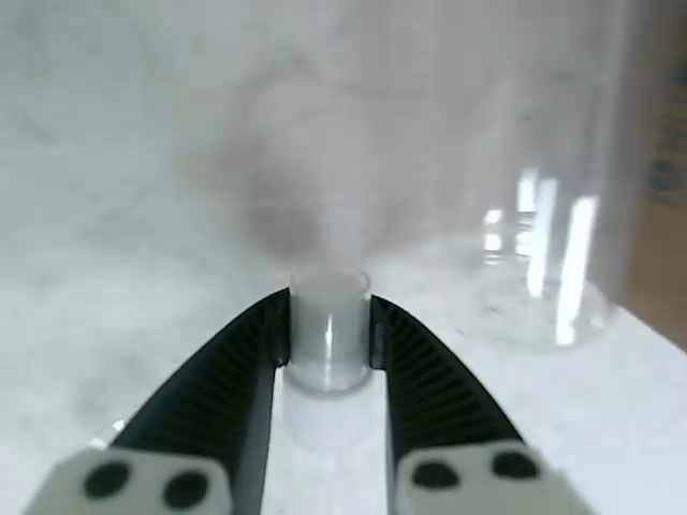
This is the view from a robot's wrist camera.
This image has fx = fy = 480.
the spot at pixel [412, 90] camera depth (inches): 5.9
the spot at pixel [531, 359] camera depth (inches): 7.8
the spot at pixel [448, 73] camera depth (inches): 5.9
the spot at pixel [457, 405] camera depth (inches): 3.8
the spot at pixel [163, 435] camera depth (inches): 3.4
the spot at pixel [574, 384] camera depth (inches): 7.9
